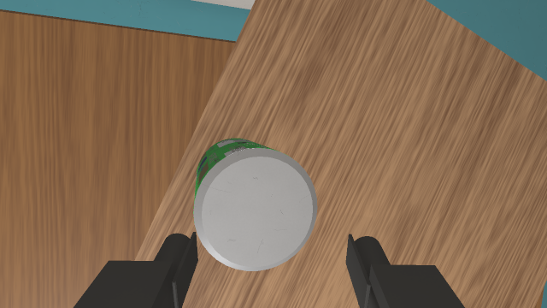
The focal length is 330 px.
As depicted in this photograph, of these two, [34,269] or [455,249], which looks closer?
[34,269]

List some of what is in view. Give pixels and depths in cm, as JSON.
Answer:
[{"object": "can", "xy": [252, 204], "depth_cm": 16.8}]

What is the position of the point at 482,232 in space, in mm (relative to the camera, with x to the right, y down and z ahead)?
(223, 83, 351)

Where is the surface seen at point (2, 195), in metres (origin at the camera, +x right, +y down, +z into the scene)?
(-0.207, 0.032, 0.251)

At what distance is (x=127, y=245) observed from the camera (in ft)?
0.90

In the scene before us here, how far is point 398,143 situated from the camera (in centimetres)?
32.0

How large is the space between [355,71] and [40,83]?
25.8 centimetres

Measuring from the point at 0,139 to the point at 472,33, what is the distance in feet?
1.39

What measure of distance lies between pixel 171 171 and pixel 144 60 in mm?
92

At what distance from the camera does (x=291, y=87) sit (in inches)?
11.48

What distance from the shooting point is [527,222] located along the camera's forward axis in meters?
0.36

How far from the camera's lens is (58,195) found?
0.26 meters

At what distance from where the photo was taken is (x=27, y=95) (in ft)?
0.82

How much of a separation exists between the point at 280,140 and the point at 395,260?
170 mm

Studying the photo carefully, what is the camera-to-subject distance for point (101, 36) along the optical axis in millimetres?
256

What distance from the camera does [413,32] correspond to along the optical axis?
312 millimetres

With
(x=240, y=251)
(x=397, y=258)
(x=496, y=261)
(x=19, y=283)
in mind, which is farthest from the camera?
(x=496, y=261)
